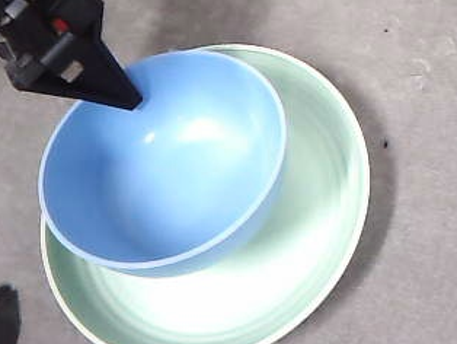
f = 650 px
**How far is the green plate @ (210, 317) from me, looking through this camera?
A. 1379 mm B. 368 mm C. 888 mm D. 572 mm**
B

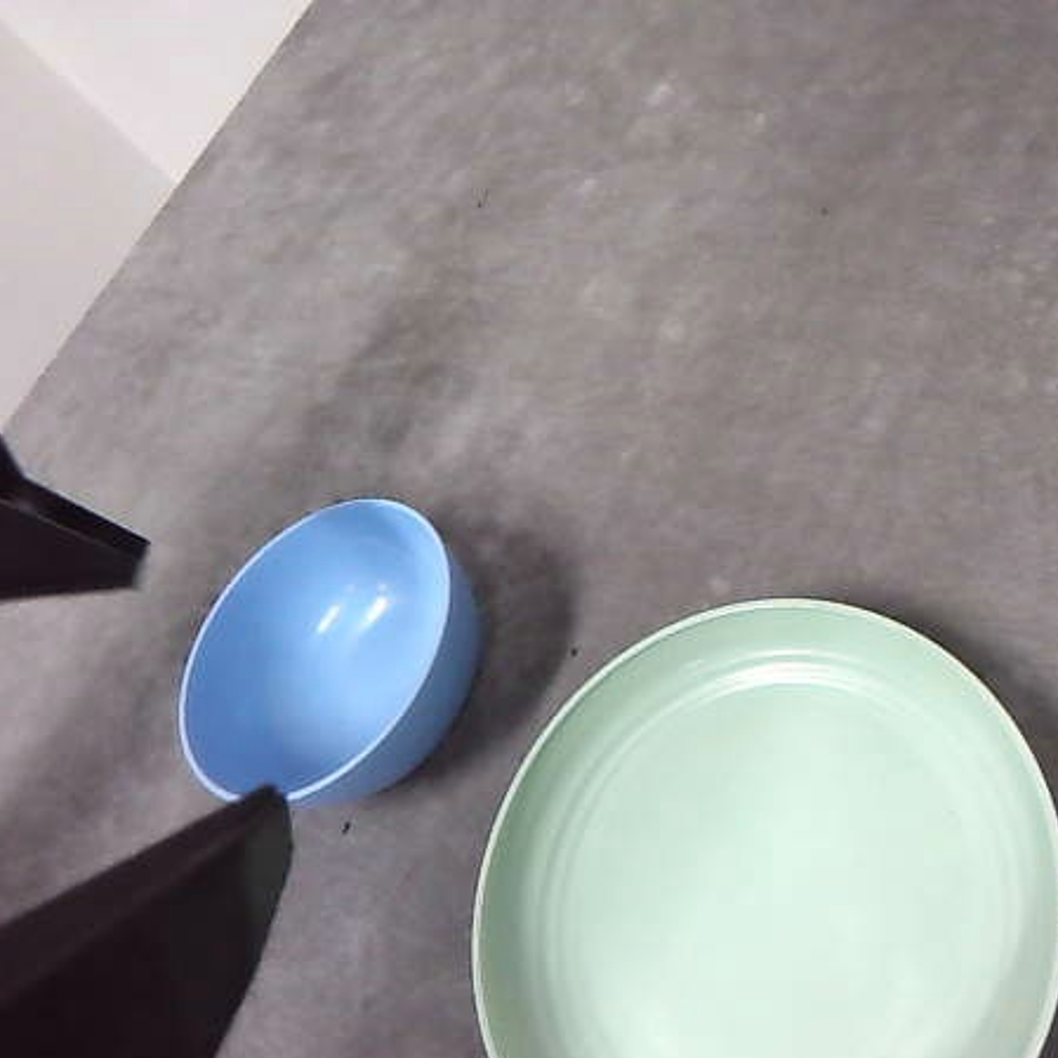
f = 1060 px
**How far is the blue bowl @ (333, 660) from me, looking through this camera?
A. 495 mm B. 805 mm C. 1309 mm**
A

